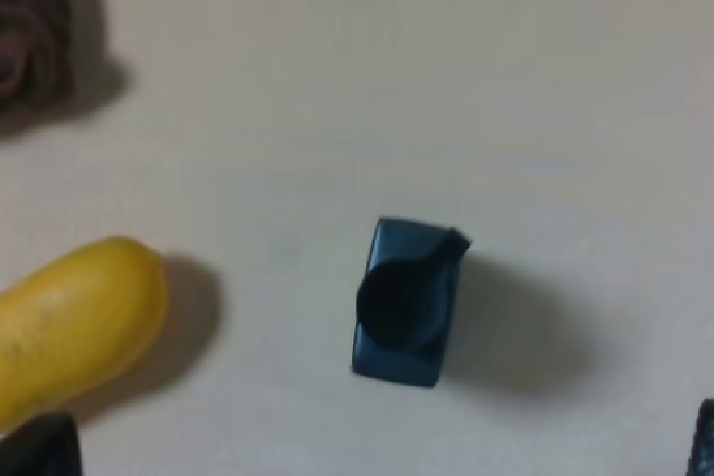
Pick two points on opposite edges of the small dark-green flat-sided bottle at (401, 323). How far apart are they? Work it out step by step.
Real size ≈ 6.2 cm
Edge pixels: (388, 381), (424, 223)
Size in pixels = √((424 - 388)² + (381 - 223)²) = 162 px
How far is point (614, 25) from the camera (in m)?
0.406
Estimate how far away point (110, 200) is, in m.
0.416
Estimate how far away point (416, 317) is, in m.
0.267
